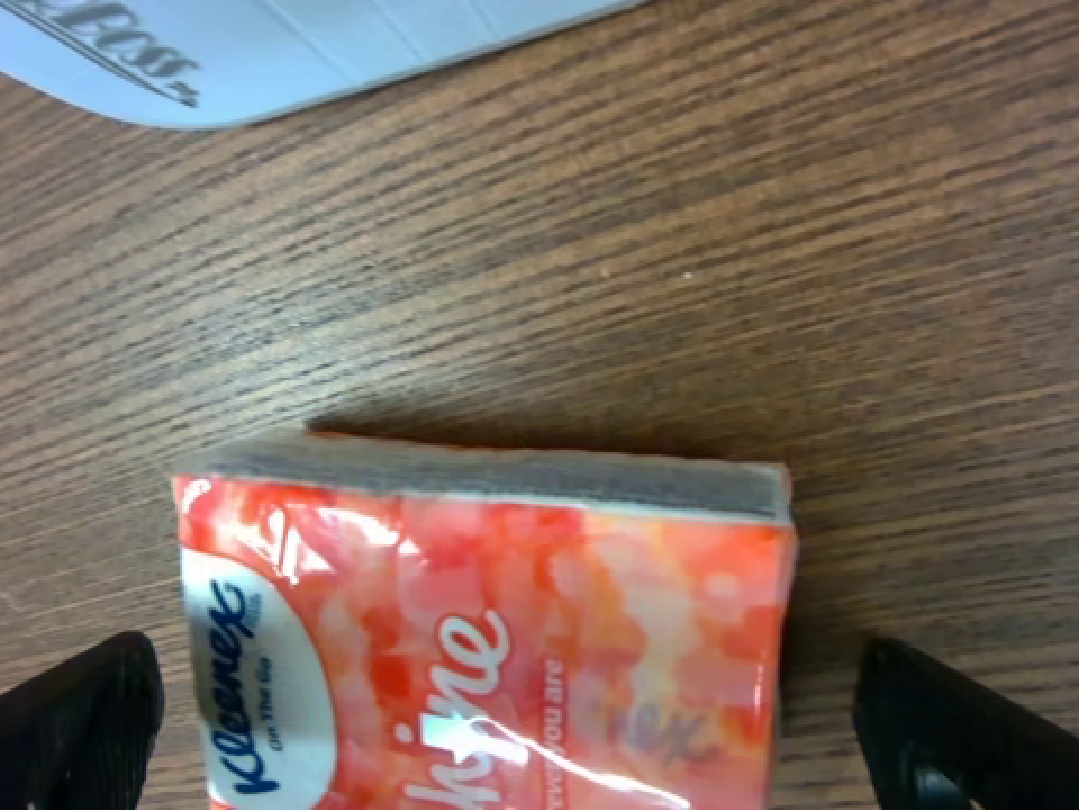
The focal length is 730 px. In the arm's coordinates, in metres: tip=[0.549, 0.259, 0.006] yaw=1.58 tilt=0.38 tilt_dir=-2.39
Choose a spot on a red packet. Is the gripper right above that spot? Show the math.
Red packet: at (484, 617)
Spot straight below the gripper: (508, 670)
Error right in the picture ≈ 0.000 m
Error up in the picture ≈ 0.012 m
Picture right, in the arm's axes = (cos(yaw), sin(yaw)) = (cos(1.58), sin(1.58)) = (-0.009, 1.000)
Picture up, in the arm's axes = (-sin(yaw), cos(yaw)) = (-1.000, -0.009)
Move = error right × picture right + error up × picture up = 0.000 × (-0.009, 1.000) + 0.012 × (-1.000, -0.009) = (-0.012, 0.000) m
Target = tip + move = (0.549, 0.259) + (-0.012, 0.000) = (0.537, 0.259) m
Length of the move = √((-0.012)² + 0.000²) = 0.012 m
Lined up (within 0.02 m)? 0.012 < 0.02, so yes
